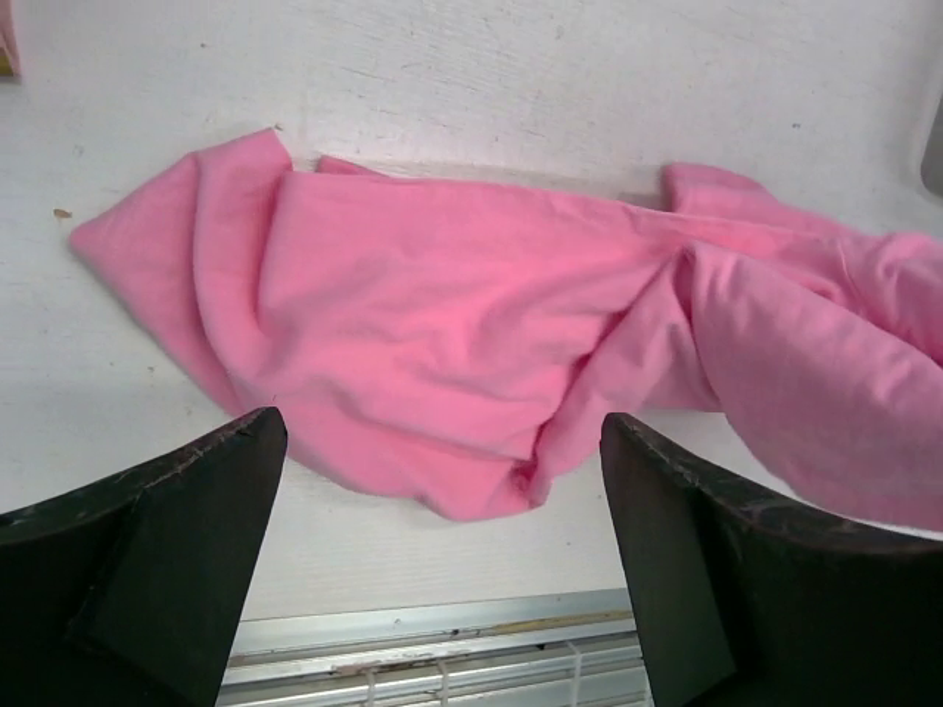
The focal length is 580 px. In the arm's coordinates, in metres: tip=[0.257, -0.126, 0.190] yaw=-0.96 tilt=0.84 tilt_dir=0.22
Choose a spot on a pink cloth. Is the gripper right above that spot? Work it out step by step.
Pink cloth: pixel (444, 335)
Spot straight below the gripper: (342, 363)
Offset right in the picture: about 0.053 m
Offset up in the picture: about 0.012 m
Picture right, in the arm's axes = (cos(yaw), sin(yaw)) = (cos(-0.96), sin(-0.96)) = (0.574, -0.819)
Picture up, in the arm's axes = (-sin(yaw), cos(yaw)) = (0.819, 0.574)
Move = offset right * picture right + offset up * picture up = 0.053 * (0.574, -0.819) + 0.012 * (0.819, 0.574) = (0.040, -0.037) m
New position = tip + move = (0.257, -0.126) + (0.040, -0.037) = (0.297, -0.163) m
Length of the move = sqrt(0.040^2 + (-0.037)^2) = 0.054 m
Lined up (within 0.02 m)? 0.054 >= 0.02, so no
